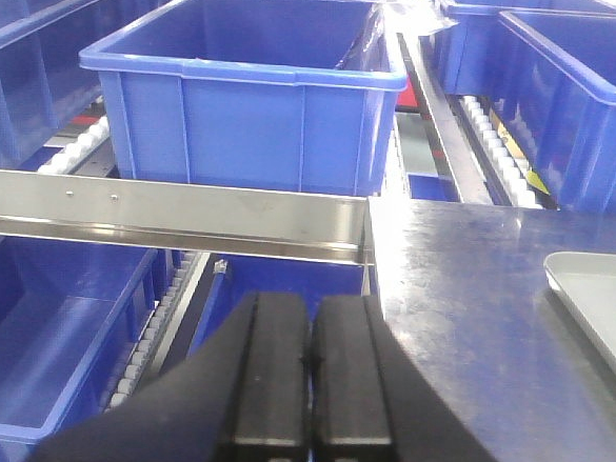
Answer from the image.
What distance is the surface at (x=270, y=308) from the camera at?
About 114 millimetres from the camera.
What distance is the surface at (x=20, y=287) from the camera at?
About 1233 millimetres from the camera.
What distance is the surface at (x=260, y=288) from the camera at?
About 1273 millimetres from the camera.
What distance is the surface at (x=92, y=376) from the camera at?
About 921 millimetres from the camera.
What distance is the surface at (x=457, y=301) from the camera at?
About 418 millimetres from the camera.
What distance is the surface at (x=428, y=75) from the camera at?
About 1053 millimetres from the camera.
